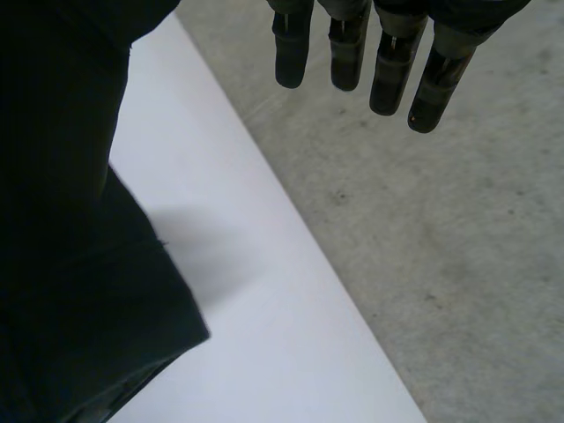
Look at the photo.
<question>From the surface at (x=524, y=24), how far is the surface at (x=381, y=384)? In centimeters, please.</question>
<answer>around 51.6 centimeters</answer>
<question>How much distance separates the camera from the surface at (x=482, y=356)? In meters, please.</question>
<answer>around 0.497 meters</answer>
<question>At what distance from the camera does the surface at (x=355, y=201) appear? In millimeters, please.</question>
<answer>around 551 millimeters</answer>
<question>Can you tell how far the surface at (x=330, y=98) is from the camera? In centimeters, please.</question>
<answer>around 55.7 centimeters</answer>
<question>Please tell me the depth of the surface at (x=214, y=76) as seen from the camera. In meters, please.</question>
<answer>around 0.630 meters</answer>
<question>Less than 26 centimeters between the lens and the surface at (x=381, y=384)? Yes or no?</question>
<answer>no</answer>
